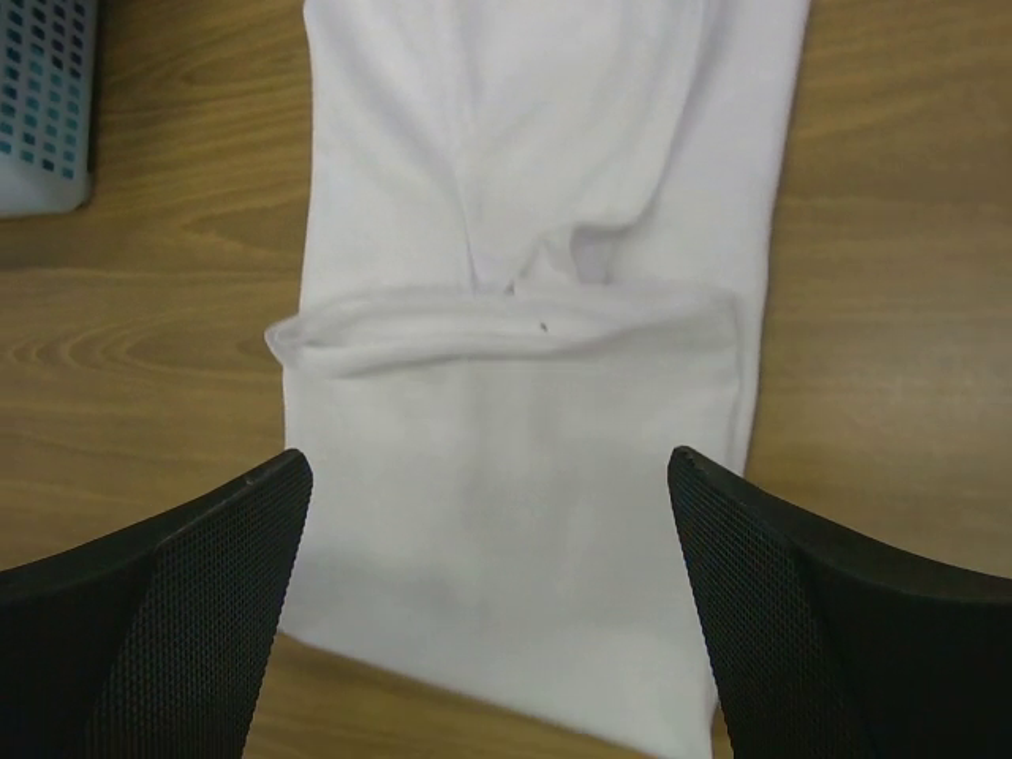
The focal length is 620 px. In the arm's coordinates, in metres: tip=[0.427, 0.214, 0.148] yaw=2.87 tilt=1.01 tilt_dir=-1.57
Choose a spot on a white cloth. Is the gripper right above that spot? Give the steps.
White cloth: pixel (528, 317)
Where the gripper would land: (615, 449)
Offset right in the picture ≈ -0.034 m
Offset up in the picture ≈ 0.059 m
Picture right, in the arm's axes = (cos(yaw), sin(yaw)) = (cos(2.87), sin(2.87)) = (-0.963, 0.268)
Picture up, in the arm's axes = (-sin(yaw), cos(yaw)) = (-0.268, -0.963)
Move = offset right × picture right + offset up × picture up = -0.034 × (-0.963, 0.268) + 0.059 × (-0.268, -0.963) = (0.017, -0.066) m
Target = tip + move = (0.427, 0.214) + (0.017, -0.066) = (0.444, 0.148) m
Length of the move = √(0.017² + (-0.066)²) = 0.068 m
Lined up (within 0.02 m)? 0.068 ≥ 0.02, so no
